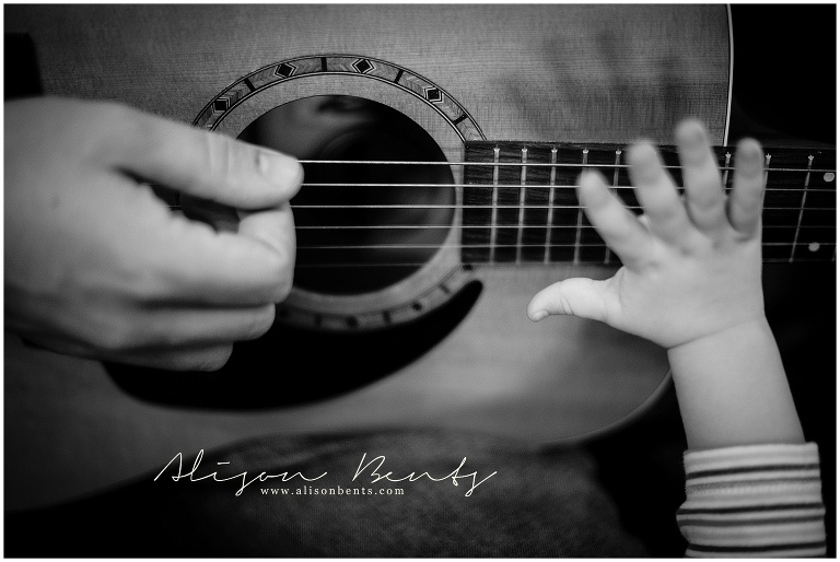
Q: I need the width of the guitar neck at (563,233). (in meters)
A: 0.052 m.
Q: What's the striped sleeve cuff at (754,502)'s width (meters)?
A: 0.050 m.
